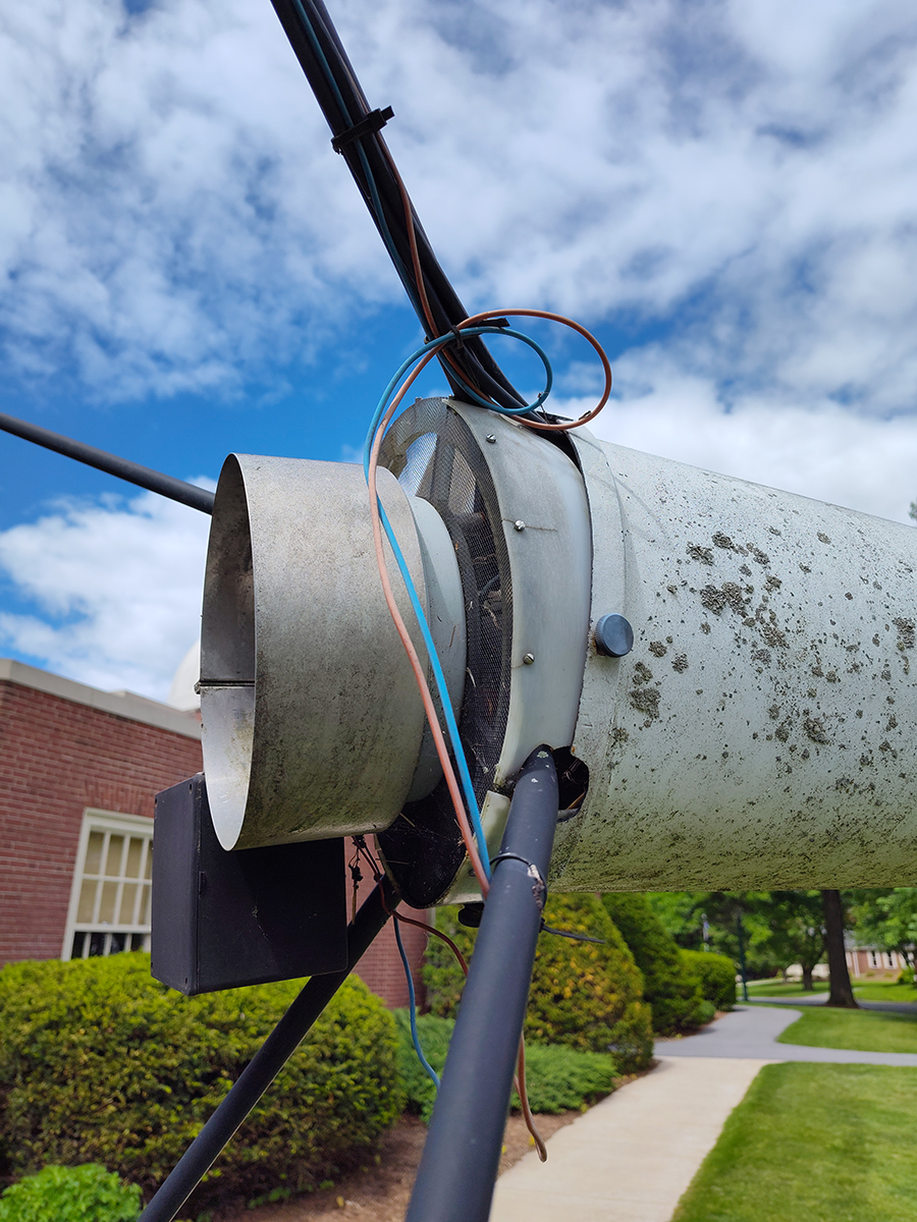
### How broad is the black metal box, in inches? Leave out the unit.
3.3

### How long do you think the smaller metal cylinder at (304, 656) is, in inches? Leave out the unit.
6.6

### how long is the wire mesh screen actually, not in the image
Report lengths in inches. Leave out the unit.
9.4

### depth from camera for the smaller metal cylinder at (304, 656)
Report lengths in inches. Leave out the unit.
21.0

